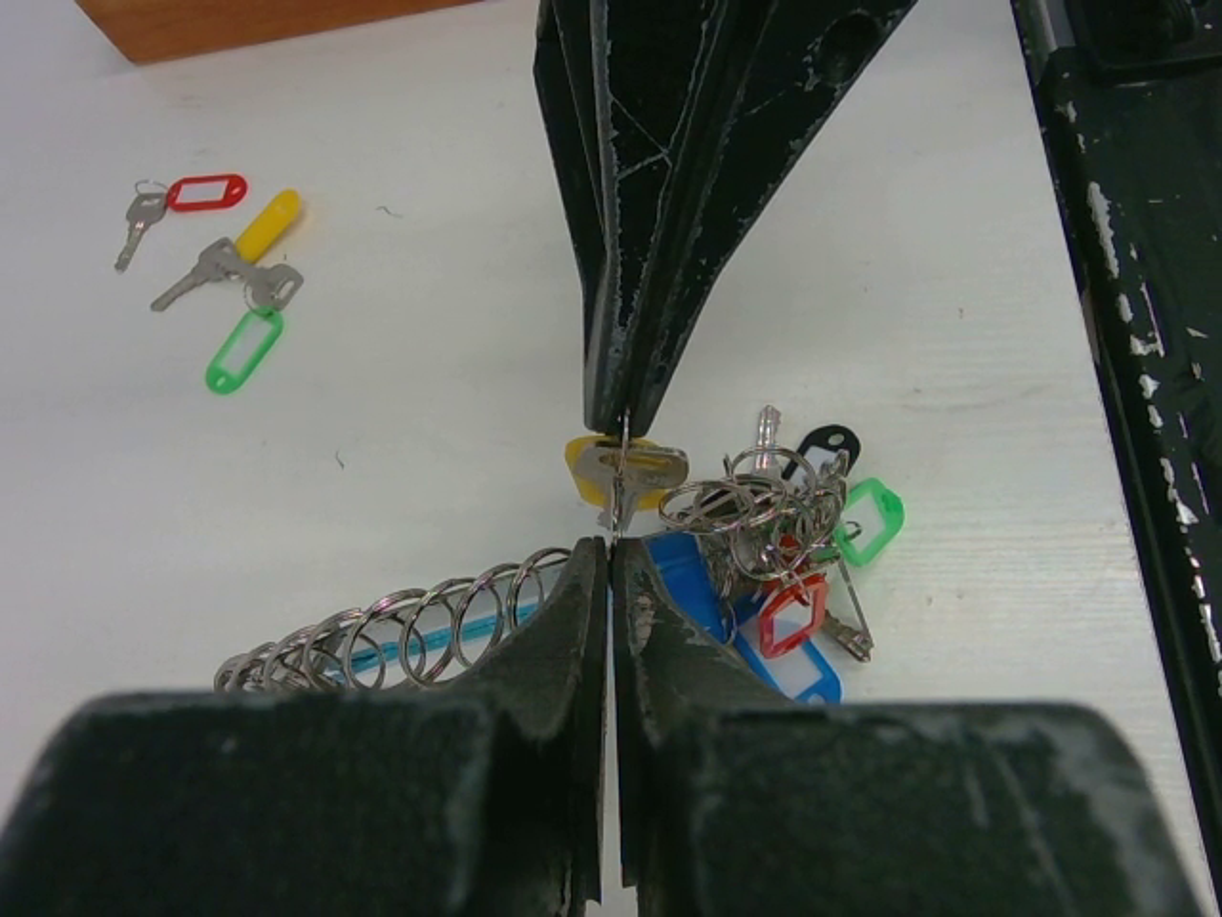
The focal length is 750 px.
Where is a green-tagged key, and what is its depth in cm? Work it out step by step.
Pixel: (256, 333)
Opposite edges: (213, 391), (272, 311)
Size in pixels = √((272 - 213)² + (391 - 311)²) = 99 px
Physical size ≈ 4.7 cm
Depth = focal length × physical size / size in pixels = 750 × 4.7 / 99 = 35.6 cm
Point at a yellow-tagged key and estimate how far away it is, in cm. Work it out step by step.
Pixel: (281, 211)
Opposite edges: (241, 256), (296, 196)
Size in pixels = √((296 - 241)² + (256 - 196)²) = 81 px
Physical size ≈ 4.2 cm
Depth = focal length × physical size / size in pixels = 750 × 4.2 / 81 = 38.9 cm
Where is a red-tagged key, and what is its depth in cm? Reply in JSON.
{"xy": [205, 191], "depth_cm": 40.5}
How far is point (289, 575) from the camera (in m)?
0.30
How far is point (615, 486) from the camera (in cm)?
14.4
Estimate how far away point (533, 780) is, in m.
0.04
